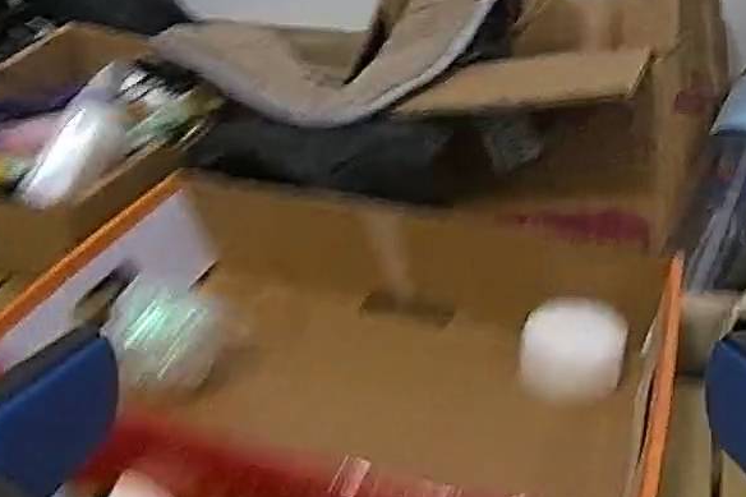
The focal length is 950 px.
1. Suppose the image is cut in two down the middle and only the right piece is saved. Is the white foam puck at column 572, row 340 in the saved piece?
yes
2. From which side should air be blown at the white foam puck to move it toward the photo's middle, left or right?
right
